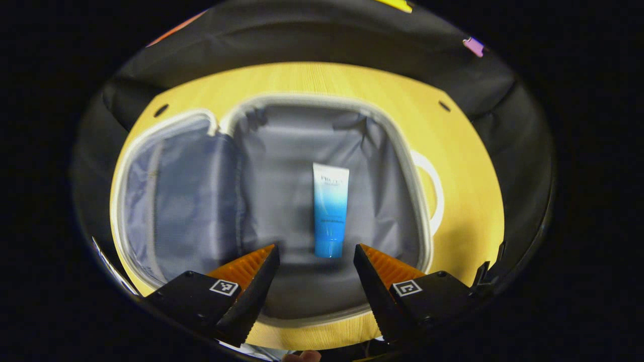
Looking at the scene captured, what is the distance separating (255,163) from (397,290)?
20.2cm

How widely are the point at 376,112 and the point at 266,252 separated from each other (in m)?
0.226

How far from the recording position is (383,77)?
0.345 meters

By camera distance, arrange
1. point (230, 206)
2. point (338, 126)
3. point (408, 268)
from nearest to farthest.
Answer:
point (408, 268)
point (230, 206)
point (338, 126)

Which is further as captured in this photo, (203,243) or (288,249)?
(288,249)

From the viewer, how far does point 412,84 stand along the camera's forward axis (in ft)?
1.192

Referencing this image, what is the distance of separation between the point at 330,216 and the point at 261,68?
0.453 m

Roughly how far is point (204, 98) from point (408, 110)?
1.631ft

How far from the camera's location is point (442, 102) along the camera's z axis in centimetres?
35.9

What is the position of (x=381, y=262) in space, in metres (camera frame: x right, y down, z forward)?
(0.048, 0.073, 0.106)

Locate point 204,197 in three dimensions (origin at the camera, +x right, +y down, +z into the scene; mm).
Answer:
(-110, 16, 120)

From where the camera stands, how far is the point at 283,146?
0.207m

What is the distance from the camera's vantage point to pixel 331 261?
0.174 metres

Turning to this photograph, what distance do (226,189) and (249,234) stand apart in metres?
0.069

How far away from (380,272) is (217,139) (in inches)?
7.60

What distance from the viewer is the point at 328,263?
17.3 cm

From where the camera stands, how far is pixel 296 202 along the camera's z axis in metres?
0.191

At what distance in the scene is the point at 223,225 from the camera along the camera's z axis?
12.0 cm

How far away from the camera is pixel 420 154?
0.263 meters

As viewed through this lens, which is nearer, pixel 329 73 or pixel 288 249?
pixel 288 249

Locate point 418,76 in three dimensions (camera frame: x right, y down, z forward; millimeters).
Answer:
(344, -428, 361)

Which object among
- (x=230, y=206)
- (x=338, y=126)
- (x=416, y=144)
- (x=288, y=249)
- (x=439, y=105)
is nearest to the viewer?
(x=230, y=206)

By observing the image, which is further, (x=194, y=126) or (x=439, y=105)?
(x=439, y=105)
